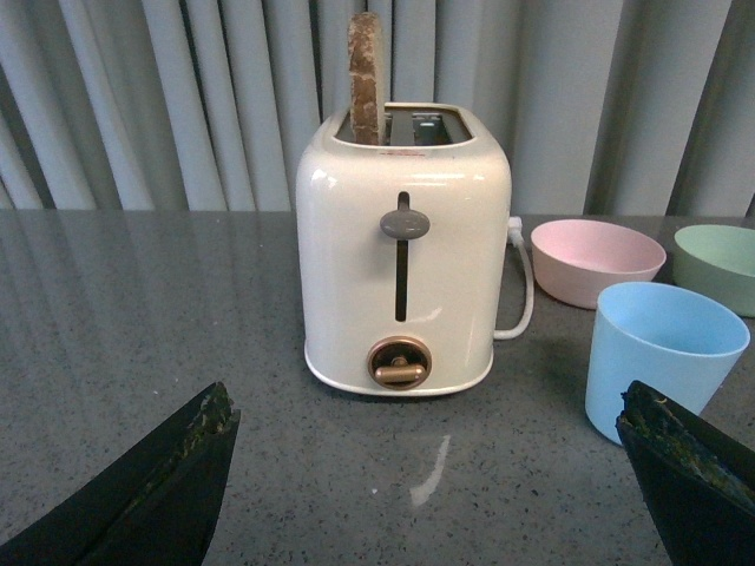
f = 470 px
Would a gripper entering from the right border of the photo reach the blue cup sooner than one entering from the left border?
yes
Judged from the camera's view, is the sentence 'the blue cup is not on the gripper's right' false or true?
false
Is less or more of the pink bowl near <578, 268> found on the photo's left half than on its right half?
less
